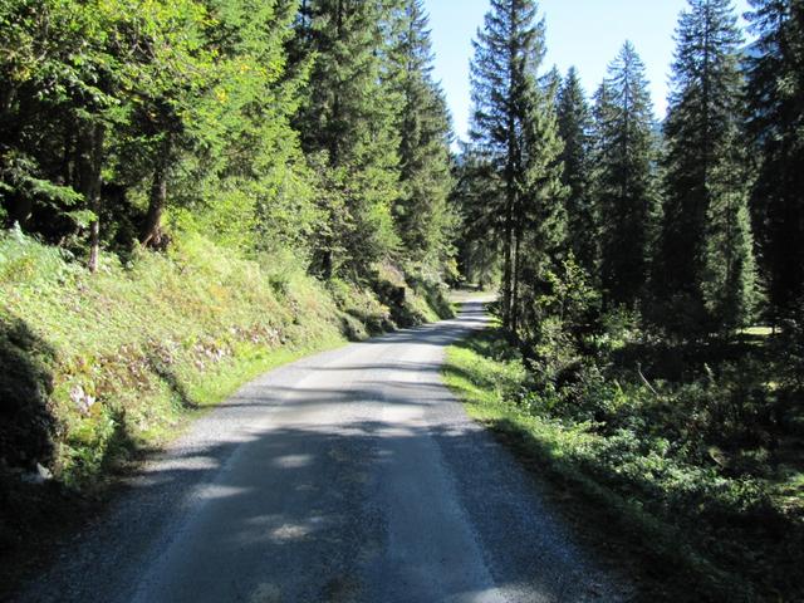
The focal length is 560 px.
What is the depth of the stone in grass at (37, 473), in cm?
546.5
